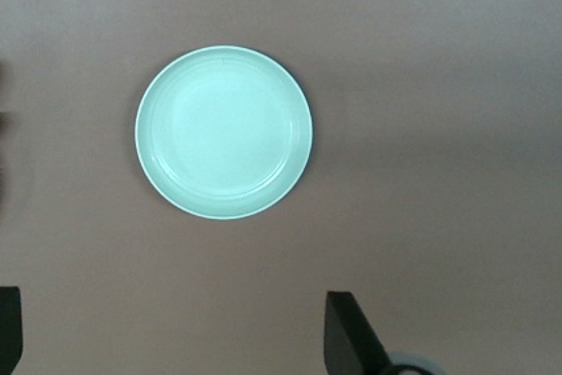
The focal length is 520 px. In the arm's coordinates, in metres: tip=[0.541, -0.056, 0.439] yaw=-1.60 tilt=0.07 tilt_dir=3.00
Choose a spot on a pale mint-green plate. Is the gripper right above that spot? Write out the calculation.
Pale mint-green plate: pixel (224, 119)
Going straight down, the gripper lands at: (200, 121)
Offset right in the picture ≈ 0.027 m
Offset up in the picture ≈ 0.002 m
Picture right, in the arm's axes = (cos(yaw), sin(yaw)) = (cos(-1.60), sin(-1.60)) = (-0.029, -1.000)
Picture up, in the arm's axes = (-sin(yaw), cos(yaw)) = (1.000, -0.029)
Move = offset right × picture right + offset up × picture up = 0.027 × (-0.029, -1.000) + 0.002 × (1.000, -0.029) = (0.001, -0.027) m
New position = tip + move = (0.541, -0.056) + (0.001, -0.027) = (0.542, -0.083) m
Distance to move = √(0.001² + (-0.027)²) = 0.027 m
Lined up (within 0.02 m)? 0.027 ≥ 0.02, so no
